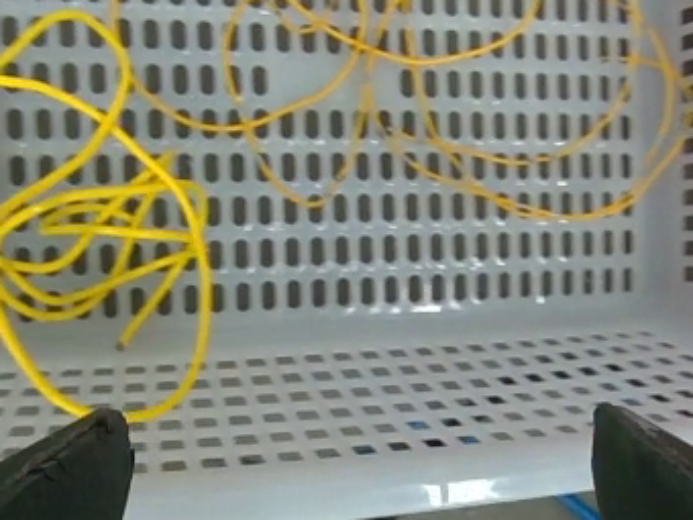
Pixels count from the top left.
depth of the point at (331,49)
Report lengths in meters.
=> 0.306 m
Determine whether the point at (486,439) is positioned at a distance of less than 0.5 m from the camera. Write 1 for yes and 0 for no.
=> 1
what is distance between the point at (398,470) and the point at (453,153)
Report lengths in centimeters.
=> 14.8 cm
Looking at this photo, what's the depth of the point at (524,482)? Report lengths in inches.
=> 8.4 in
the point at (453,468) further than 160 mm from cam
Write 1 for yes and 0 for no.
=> 1
